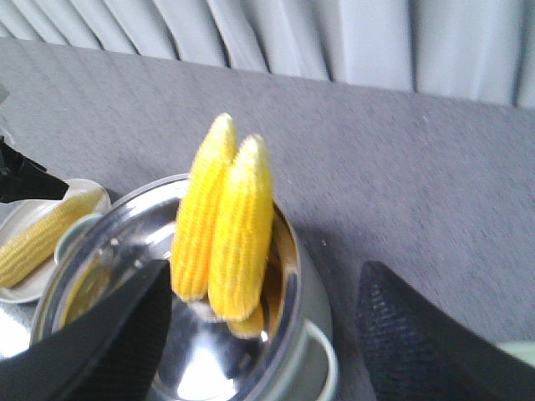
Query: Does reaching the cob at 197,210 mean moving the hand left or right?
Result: left
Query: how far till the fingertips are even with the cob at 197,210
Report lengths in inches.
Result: 8.9 inches
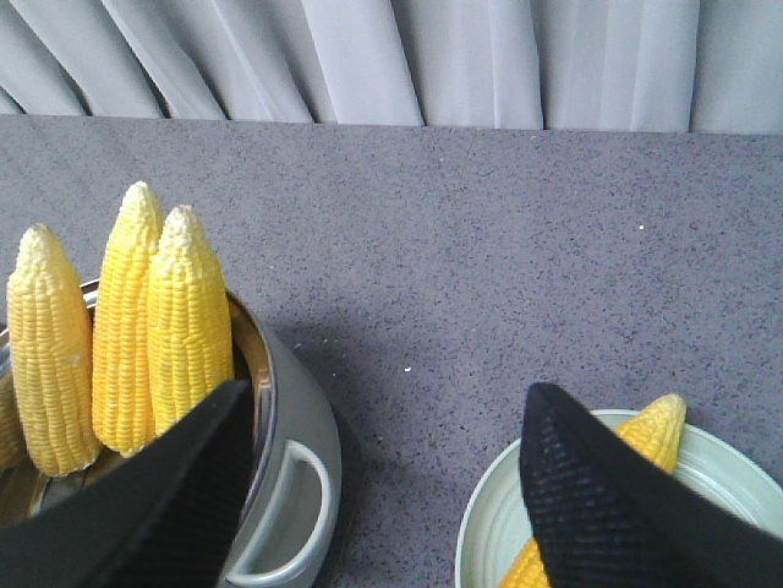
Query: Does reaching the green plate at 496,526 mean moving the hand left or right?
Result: right
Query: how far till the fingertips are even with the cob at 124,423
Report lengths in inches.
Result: 9.1 inches
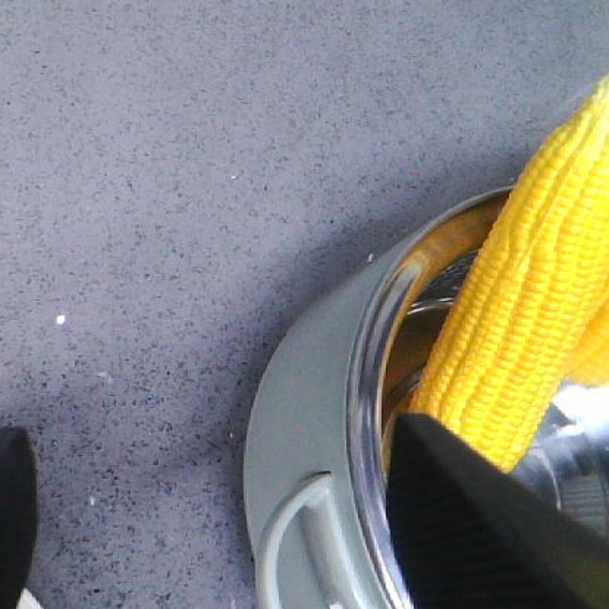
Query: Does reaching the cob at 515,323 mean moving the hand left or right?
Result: right
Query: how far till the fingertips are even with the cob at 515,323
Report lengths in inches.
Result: 5.9 inches
